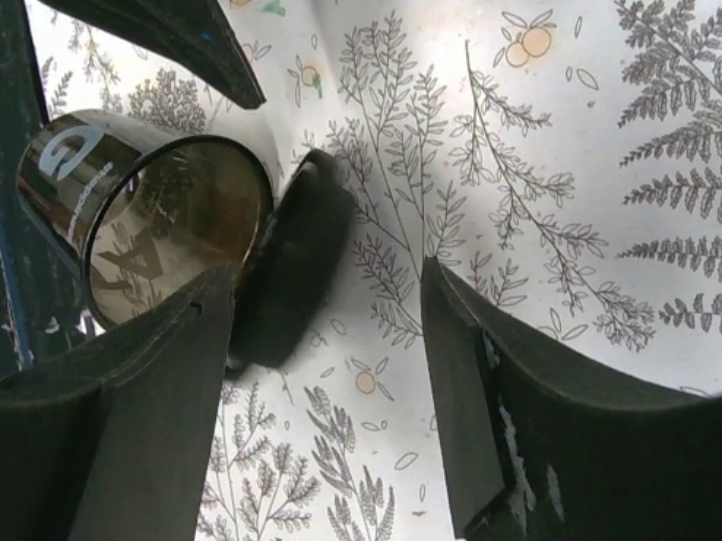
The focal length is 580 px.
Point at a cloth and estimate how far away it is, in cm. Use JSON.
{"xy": [551, 94], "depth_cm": 19.8}
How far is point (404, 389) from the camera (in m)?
0.233
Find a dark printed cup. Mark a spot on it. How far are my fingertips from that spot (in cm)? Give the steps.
Where the fingertips would meet: pixel (327, 276), depth ≈ 14.9 cm
Dark printed cup: pixel (187, 202), depth ≈ 25.6 cm
Ahead = object depth − fingertip depth = 25.6 − 14.9 = 10.7 cm
Right of the fingertips ≈ -6.3 cm
Down from the fingertips ≈ -1.9 cm
Total distance = √(ahead² + right² + down²) = √(10.7² + (-6.3)² + (-1.9)²) = 12.6 cm
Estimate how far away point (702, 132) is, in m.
0.177
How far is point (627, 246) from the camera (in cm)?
18.9
